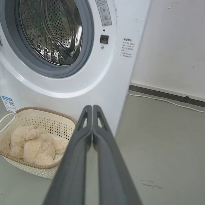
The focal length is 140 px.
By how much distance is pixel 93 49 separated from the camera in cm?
41.0

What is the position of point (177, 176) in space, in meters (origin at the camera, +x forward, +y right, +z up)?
(0.612, 0.315, -0.312)

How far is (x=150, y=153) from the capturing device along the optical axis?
68.5 centimetres

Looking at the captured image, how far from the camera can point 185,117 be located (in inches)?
35.43

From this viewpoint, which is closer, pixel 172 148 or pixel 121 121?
pixel 172 148

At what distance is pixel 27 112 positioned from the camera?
60.4 cm

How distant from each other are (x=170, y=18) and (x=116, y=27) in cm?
54.9

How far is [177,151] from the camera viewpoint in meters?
0.71

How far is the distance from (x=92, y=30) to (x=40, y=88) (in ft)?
1.07

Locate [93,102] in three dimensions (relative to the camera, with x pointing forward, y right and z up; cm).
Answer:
(50.6, -3.3, 0.1)

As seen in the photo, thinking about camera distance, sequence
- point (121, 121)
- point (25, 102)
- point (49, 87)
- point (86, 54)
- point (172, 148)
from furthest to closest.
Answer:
1. point (121, 121)
2. point (172, 148)
3. point (25, 102)
4. point (49, 87)
5. point (86, 54)

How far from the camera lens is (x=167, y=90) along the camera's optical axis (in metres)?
0.97

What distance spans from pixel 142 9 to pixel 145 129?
2.033 feet

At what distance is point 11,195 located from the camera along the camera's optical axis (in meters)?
0.47

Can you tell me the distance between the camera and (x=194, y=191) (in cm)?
57.1

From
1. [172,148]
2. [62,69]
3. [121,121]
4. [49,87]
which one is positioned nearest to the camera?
[62,69]

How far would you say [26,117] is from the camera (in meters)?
0.61

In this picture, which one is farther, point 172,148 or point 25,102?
point 172,148

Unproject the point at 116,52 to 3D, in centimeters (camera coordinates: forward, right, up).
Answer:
(37.8, 3.6, 13.5)

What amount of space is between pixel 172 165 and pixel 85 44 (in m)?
0.63

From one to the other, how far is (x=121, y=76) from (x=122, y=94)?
6.1 cm

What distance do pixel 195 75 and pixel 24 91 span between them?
95.6cm

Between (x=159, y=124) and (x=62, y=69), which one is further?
(x=159, y=124)
